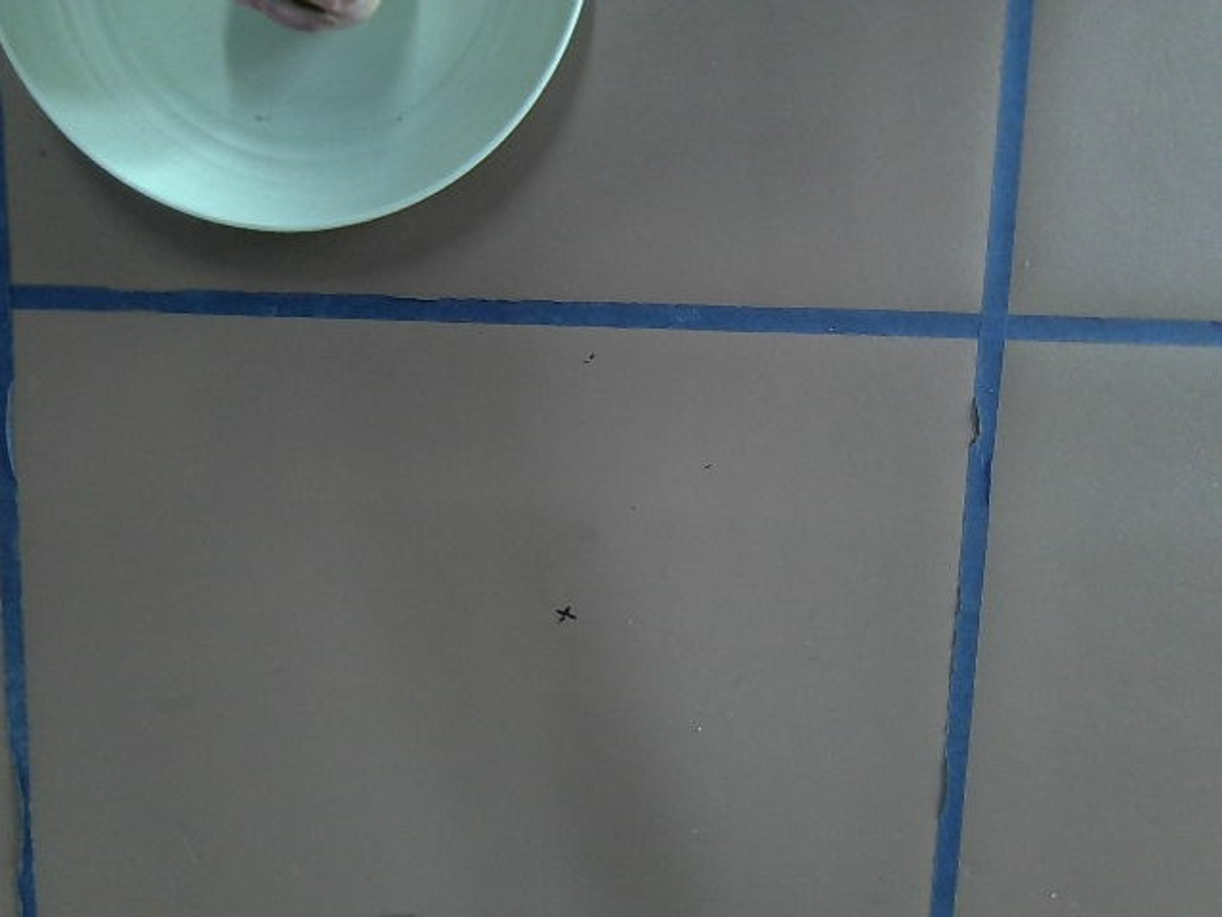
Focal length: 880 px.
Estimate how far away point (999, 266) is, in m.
0.348
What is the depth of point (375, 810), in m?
0.384
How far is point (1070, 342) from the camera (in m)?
0.351
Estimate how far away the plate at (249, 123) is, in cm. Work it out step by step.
Actual size ≈ 17.6 cm
Edges: (48, 115), (524, 115)
Size in the image = 524 − 48 = 476 px
Depth = focal length × actual size ÷ size in the image = 880 × 17.6 ÷ 476 = 32.5 cm
